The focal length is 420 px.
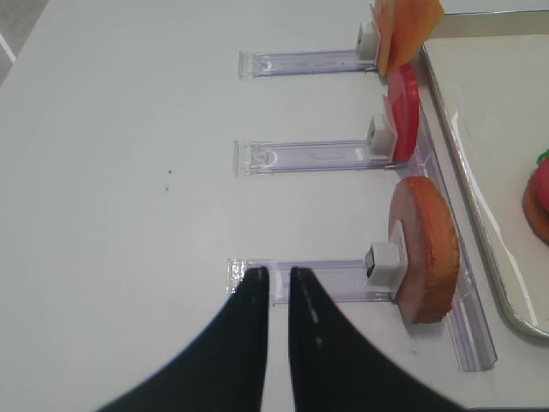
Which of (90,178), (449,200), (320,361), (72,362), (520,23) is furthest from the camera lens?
(520,23)

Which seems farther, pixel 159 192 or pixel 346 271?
pixel 159 192

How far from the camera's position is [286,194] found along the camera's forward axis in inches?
15.06

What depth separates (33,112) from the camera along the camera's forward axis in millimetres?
470

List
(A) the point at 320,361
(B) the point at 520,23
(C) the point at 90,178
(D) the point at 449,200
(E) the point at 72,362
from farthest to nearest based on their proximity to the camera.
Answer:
1. (B) the point at 520,23
2. (C) the point at 90,178
3. (D) the point at 449,200
4. (E) the point at 72,362
5. (A) the point at 320,361

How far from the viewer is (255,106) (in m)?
0.450

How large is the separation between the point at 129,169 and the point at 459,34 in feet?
1.276

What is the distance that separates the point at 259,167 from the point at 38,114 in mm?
262

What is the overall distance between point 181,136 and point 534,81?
0.364m

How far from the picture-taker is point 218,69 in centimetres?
49.1

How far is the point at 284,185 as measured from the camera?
0.388 meters

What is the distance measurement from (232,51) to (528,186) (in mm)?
345

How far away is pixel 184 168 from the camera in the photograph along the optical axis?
40.9 centimetres

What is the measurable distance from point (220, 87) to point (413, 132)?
226 mm

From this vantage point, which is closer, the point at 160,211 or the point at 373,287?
the point at 373,287

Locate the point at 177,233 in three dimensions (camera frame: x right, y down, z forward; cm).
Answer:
(-8.5, 4.1, 36.9)

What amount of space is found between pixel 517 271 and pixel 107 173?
36.7 cm

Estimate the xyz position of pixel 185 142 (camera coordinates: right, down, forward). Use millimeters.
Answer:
(-91, -44, 428)

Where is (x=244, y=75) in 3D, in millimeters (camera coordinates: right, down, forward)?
(-35, -128, 482)

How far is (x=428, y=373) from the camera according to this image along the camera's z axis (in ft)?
0.931

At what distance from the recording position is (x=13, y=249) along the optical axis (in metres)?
0.374

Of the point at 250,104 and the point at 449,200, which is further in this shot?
the point at 250,104

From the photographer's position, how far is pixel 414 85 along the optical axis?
1.101 feet
